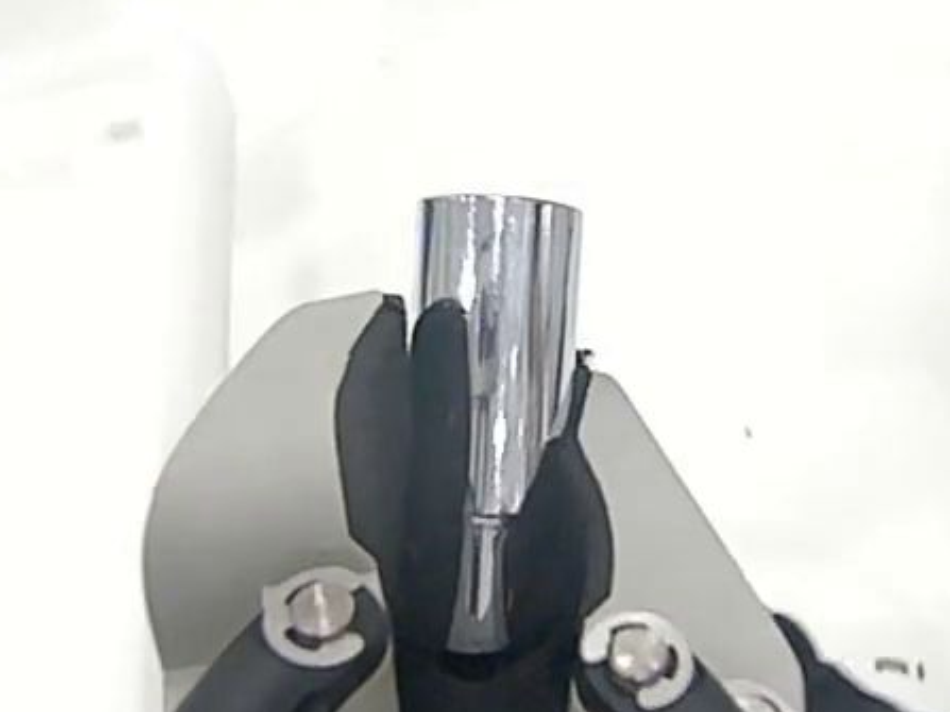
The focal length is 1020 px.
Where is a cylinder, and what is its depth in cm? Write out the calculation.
Location: (500, 264)
Opposite edges: (476, 653), (501, 195)
Apparent span = √((501 − 476)² + (653 − 195)²) = 459 px
Physical span ≈ 4.9 cm
Distance from the camera = focal length × physical span / apparent span = 1020 × 4.9 / 459 = 10.9 cm
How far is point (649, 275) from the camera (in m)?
0.34
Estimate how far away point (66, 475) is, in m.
0.28
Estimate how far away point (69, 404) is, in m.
0.30
